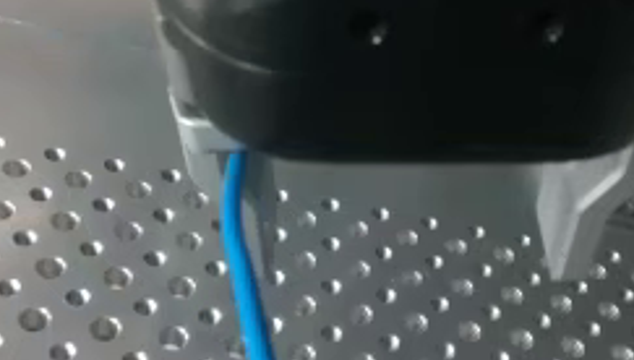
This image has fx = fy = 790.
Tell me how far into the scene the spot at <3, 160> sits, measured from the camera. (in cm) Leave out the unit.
27.7

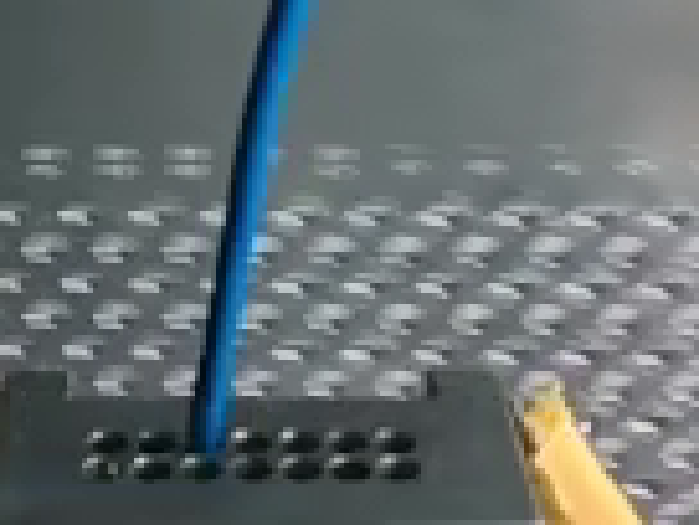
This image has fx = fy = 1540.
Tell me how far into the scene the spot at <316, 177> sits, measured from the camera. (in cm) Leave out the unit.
42.2

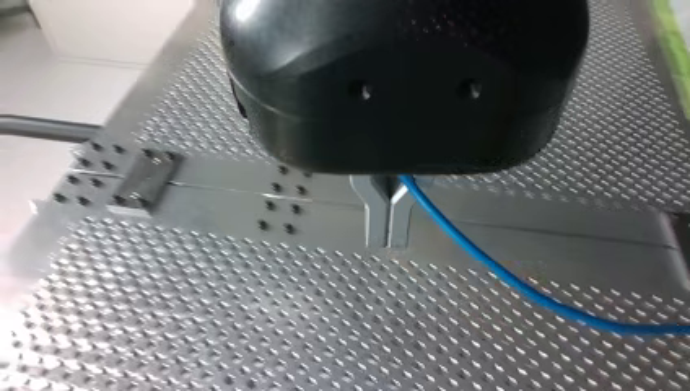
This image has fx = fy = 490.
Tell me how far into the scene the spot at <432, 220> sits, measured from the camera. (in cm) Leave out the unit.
55.8

